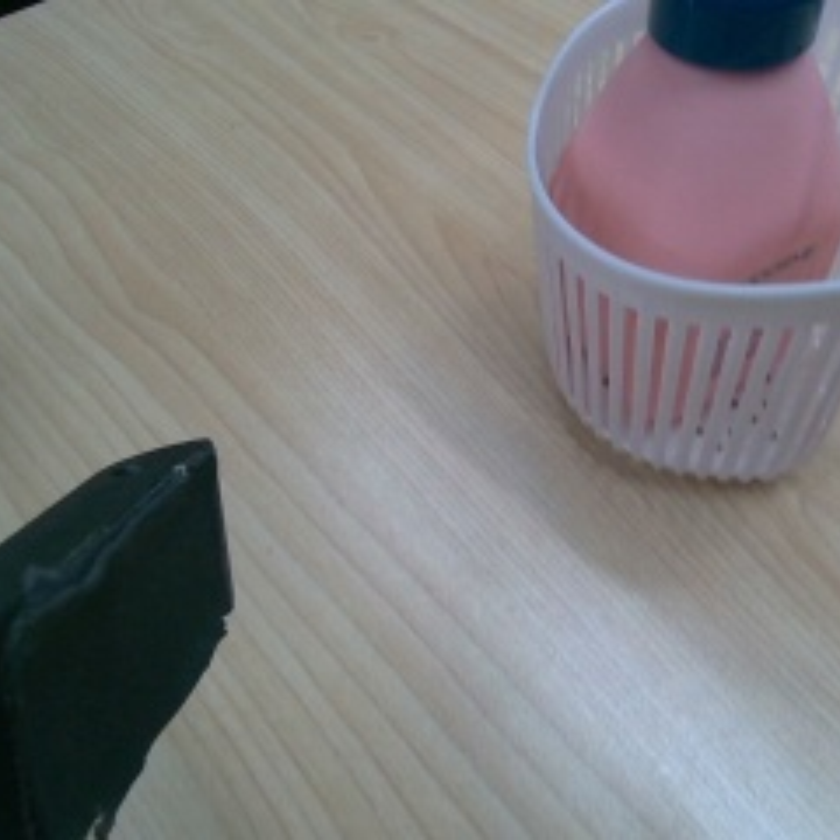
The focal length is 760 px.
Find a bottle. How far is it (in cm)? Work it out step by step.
Pixel: (701, 183)
Endpoints: (572, 141), (838, 141)
Size in pixels = 838 − 572 = 266 px
True size ≈ 6.6 cm
Distance from the camera = focal length × true size / size in pixels = 760 × 6.6 / 266 = 18.9 cm
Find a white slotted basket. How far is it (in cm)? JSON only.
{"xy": [649, 330], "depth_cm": 17.4}
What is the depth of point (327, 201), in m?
0.318
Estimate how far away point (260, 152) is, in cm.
33.9
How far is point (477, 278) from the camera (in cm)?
28.9
